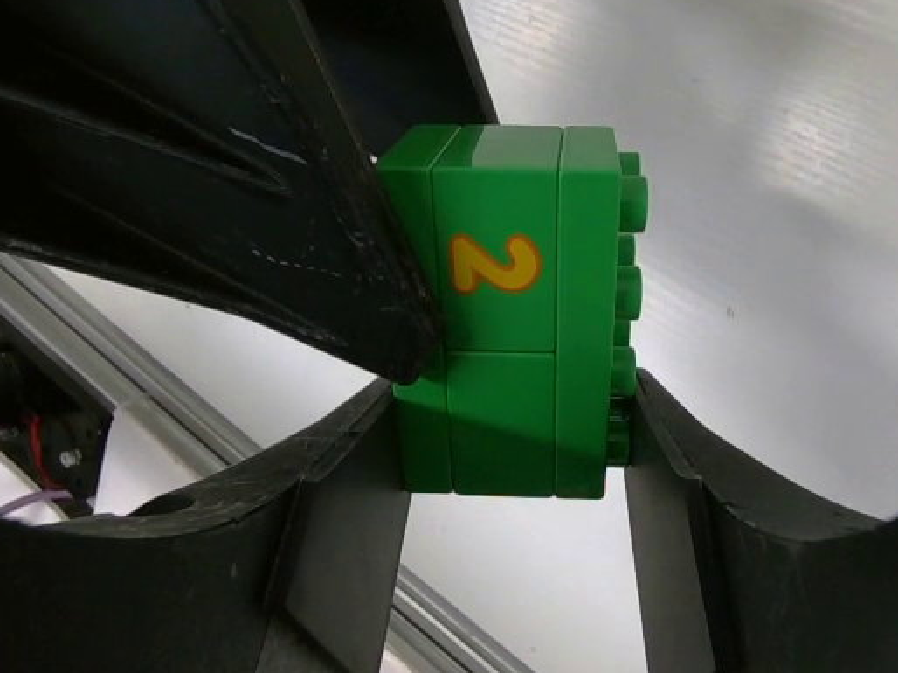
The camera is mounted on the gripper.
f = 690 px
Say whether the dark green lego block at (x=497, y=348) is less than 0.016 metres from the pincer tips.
nope
